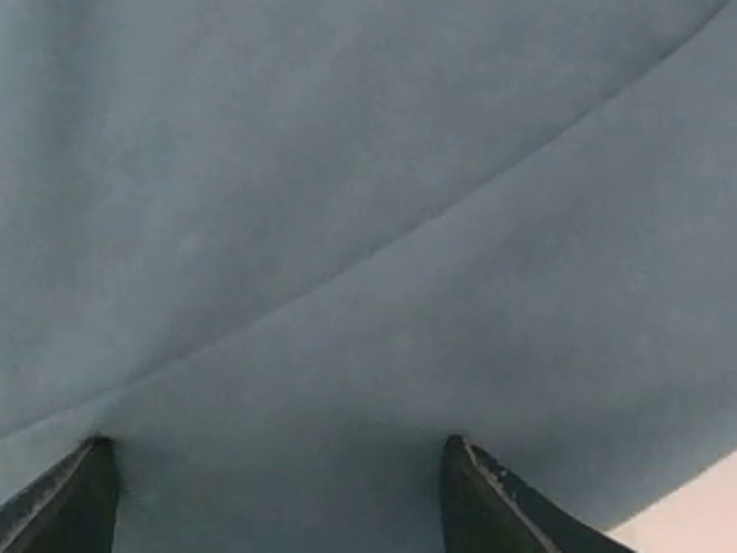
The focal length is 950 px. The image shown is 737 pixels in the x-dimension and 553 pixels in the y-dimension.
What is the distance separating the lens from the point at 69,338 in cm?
14.4

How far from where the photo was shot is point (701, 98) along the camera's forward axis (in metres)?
0.163

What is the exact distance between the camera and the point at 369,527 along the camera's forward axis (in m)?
0.162

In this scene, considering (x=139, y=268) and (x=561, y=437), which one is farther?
(x=561, y=437)

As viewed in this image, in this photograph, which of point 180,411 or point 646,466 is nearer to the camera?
point 180,411

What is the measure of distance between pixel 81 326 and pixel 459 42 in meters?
0.074

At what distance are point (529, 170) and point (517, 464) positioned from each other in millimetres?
51

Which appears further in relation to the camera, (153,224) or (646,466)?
(646,466)

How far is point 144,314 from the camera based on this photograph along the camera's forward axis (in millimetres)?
147

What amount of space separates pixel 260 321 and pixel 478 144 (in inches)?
1.79

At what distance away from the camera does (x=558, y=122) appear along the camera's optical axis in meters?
0.159

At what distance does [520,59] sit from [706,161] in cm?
3.7

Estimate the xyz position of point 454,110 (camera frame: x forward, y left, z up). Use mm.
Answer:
(155, -13, 26)

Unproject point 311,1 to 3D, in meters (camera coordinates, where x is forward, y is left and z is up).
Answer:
(0.146, 0.009, 0.041)

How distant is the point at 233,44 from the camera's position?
0.143 metres

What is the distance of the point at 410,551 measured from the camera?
0.165 m

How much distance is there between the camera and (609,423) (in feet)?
0.551

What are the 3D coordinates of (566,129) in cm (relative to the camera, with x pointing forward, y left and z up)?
(15.9, -3.2, 2.4)

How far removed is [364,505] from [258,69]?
74 mm

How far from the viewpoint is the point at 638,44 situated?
0.524 feet
